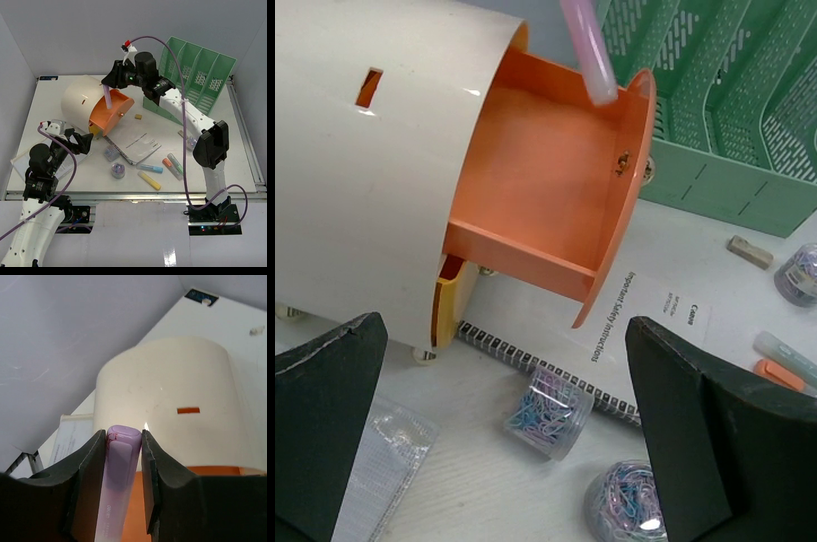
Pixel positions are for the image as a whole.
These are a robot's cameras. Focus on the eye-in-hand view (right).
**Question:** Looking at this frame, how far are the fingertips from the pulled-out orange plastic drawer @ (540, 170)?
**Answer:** Estimated at 173 mm.

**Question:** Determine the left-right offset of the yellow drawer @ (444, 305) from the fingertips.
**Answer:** Best guess: 39 mm to the left.

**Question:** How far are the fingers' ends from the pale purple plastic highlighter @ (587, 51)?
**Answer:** I estimate 150 mm.

